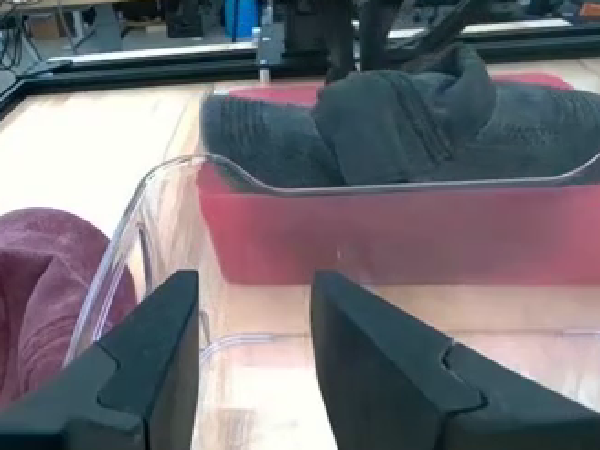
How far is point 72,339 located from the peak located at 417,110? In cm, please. Going straight from point 72,339 to the peak located at 417,110 covers 21.8 centimetres.
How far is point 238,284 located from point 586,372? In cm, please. Going straight from point 238,284 to point 586,372 covers 18.8 centimetres.
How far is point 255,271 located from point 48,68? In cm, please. Going straight from point 255,271 to point 48,68 covers 56.7 centimetres.
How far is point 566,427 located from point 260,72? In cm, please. Going straight from point 566,427 to point 260,72 covers 72.3 centimetres.
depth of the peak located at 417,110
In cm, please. The camera sees the peak located at 417,110 at a depth of 33.8 centimetres.
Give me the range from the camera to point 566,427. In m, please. The range from the camera to point 566,427 is 0.045 metres.
